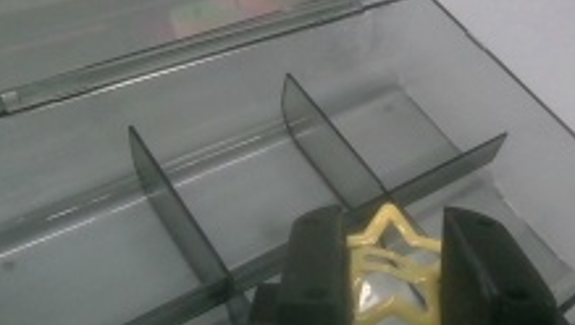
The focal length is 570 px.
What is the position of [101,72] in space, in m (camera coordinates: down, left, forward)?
(-0.025, 0.052, 0.170)

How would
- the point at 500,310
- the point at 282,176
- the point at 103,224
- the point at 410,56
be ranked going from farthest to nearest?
the point at 410,56, the point at 282,176, the point at 103,224, the point at 500,310

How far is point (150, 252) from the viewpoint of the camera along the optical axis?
18.3 centimetres

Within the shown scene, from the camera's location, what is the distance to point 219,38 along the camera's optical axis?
0.611 feet

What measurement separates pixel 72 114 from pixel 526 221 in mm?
164

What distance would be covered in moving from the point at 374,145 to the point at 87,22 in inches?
4.94

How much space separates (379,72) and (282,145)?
0.063m

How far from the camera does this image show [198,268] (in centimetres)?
17.5

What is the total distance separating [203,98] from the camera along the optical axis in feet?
0.657

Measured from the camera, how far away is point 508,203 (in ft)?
0.715

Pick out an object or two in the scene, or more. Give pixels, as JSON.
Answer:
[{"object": "small yellow star", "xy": [387, 276]}]

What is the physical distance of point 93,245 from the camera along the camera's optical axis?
181mm

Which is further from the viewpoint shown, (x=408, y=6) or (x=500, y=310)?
(x=408, y=6)

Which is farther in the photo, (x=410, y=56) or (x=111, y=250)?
(x=410, y=56)

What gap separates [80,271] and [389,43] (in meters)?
0.145

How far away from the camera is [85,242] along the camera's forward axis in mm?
182

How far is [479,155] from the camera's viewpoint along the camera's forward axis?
20.7cm

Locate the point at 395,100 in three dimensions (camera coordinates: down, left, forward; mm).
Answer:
(-26, -46, 244)
